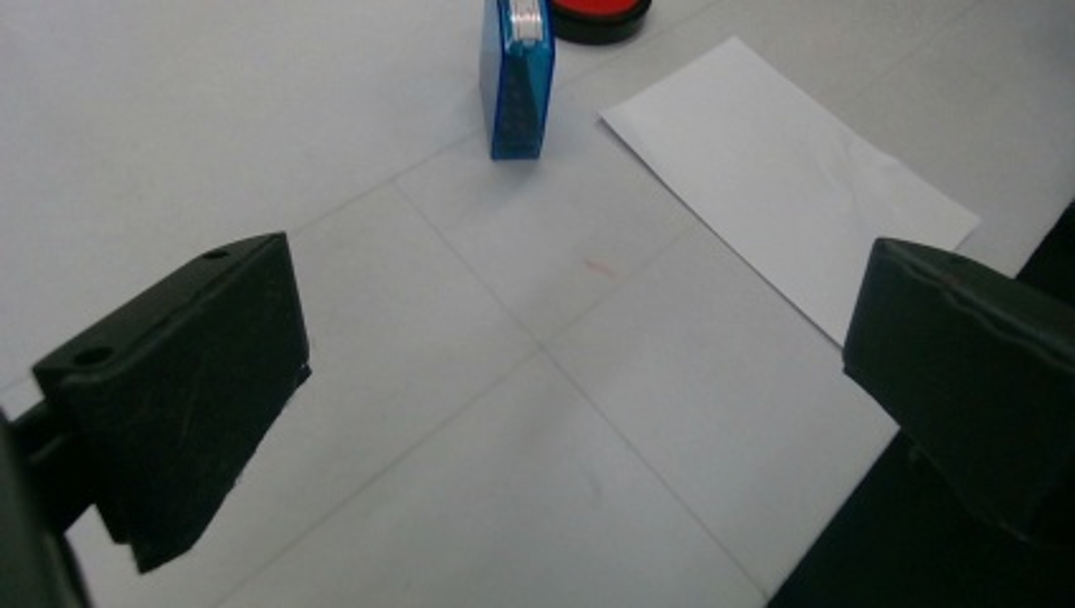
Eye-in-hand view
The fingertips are 0.087 meters off the table.
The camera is 0.179 meters above the table.
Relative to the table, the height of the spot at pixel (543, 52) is 0.052 meters.
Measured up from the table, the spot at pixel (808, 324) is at 0.000 meters.
